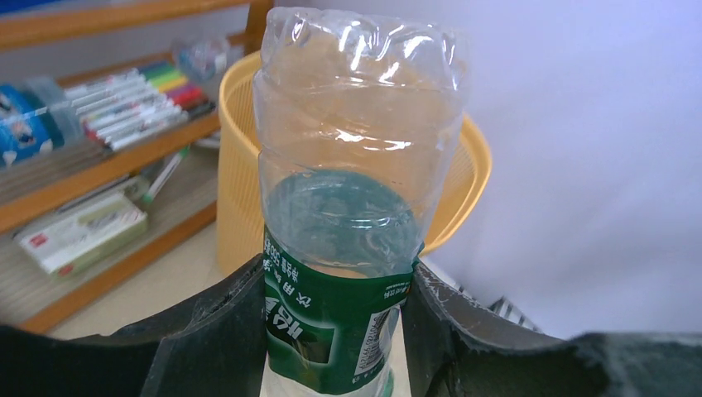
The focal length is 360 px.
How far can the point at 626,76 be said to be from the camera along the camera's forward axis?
1.348ft

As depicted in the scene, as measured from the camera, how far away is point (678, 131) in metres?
0.410

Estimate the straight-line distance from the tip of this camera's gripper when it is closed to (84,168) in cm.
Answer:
34.0

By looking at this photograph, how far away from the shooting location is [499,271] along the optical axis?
0.650 metres

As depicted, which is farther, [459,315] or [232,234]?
[232,234]

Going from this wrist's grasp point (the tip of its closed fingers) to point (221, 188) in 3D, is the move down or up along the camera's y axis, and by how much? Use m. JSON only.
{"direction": "up", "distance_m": 0.037}

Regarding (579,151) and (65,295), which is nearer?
(65,295)

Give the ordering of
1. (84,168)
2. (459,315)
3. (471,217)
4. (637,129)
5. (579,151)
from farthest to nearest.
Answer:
1. (471,217)
2. (579,151)
3. (637,129)
4. (84,168)
5. (459,315)

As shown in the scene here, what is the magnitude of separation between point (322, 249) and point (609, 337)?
0.078m

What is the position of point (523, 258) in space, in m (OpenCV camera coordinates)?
(0.287, 0.096, 0.608)

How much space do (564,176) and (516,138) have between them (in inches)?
3.36

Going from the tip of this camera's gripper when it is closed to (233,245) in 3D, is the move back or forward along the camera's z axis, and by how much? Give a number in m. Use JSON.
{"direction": "forward", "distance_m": 0.255}

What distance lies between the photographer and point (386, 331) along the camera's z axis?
0.118 m

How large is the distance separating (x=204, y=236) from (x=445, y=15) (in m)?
0.462

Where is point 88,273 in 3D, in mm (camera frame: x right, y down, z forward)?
(-323, 86, 426)

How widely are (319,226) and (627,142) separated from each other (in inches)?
19.46

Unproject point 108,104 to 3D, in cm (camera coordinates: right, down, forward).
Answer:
(-27.5, -10.9, 39.2)

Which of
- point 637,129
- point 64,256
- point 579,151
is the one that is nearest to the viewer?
point 64,256

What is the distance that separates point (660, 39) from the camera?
38.2 cm

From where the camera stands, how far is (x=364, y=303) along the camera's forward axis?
10.6 cm

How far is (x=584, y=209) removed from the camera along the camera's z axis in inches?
20.08

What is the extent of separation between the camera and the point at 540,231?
56.5cm

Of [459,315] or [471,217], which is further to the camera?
[471,217]

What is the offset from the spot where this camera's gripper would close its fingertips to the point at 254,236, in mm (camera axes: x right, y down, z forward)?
(-92, 9, 200)

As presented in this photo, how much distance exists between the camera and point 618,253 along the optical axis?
516mm

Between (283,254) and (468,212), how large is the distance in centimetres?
26.5
